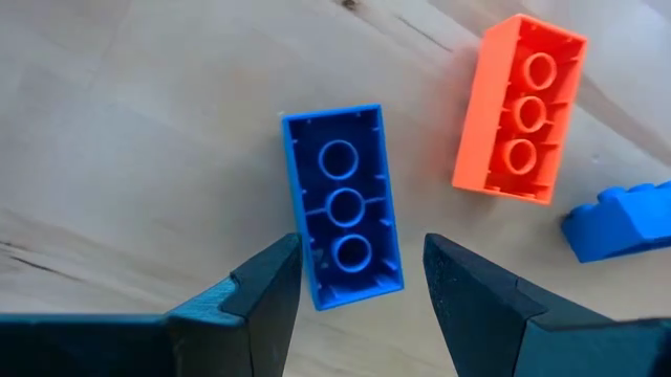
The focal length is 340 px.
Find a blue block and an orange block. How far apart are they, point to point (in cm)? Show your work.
Blue block: pixel (333, 137), depth ≈ 11.6 cm
Orange block: pixel (532, 52), depth ≈ 12.8 cm
Offset in the image plane ≈ 8.2 cm
Depth offset = 12.8 - 11.6 = 1.2 cm
Distance = sqrt(offset in the image plane^2 + depth offset^2) = sqrt(8.2^2 + 1.2^2) = 8.3 cm
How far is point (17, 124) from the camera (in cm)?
10.6
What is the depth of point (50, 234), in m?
0.11
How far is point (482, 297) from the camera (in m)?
0.07
